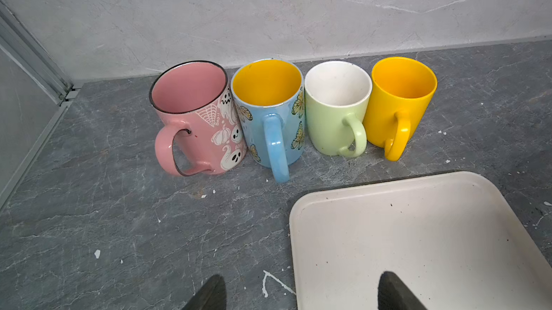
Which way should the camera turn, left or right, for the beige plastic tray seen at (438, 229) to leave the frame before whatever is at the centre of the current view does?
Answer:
Left.
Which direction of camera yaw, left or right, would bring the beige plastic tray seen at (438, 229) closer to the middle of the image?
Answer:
Right.
